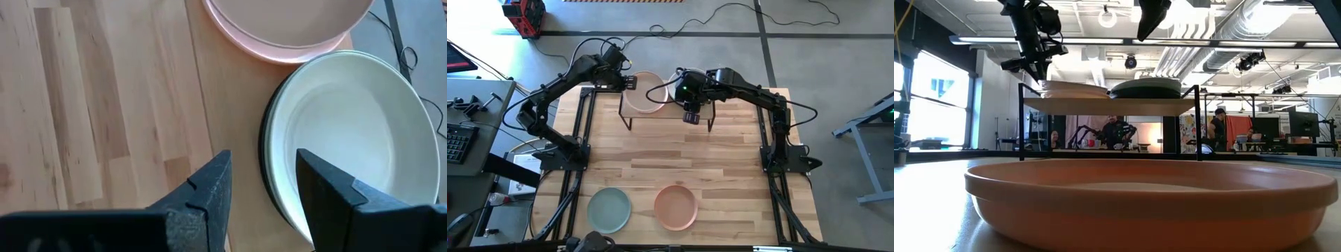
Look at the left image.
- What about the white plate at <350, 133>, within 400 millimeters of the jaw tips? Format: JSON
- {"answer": true}
